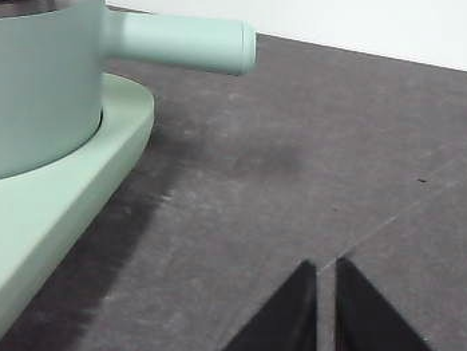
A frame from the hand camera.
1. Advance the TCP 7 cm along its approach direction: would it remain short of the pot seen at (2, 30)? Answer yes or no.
Yes.
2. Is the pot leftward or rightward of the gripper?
left
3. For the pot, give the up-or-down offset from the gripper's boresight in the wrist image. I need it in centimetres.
2 up
